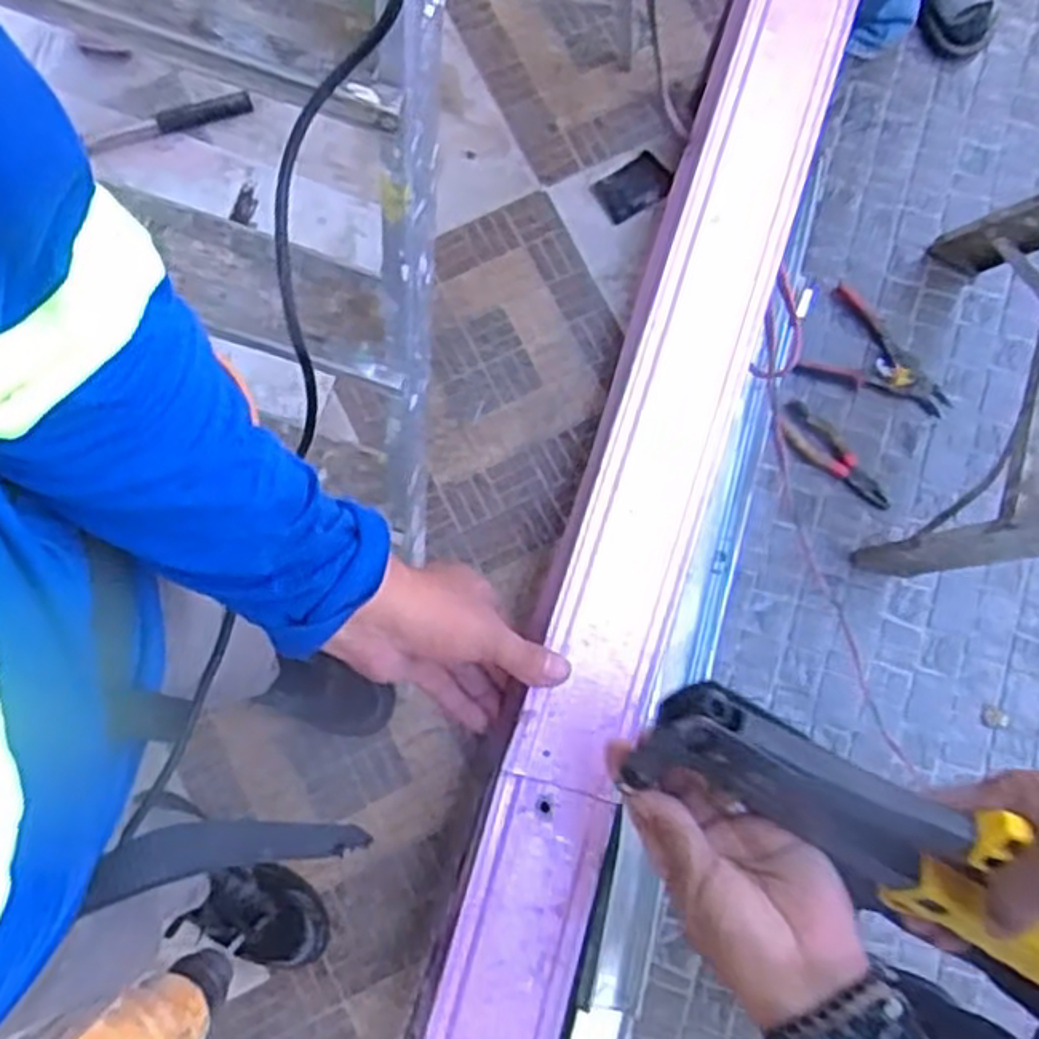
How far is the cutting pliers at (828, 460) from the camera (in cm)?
140.7
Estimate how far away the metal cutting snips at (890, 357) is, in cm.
144.5
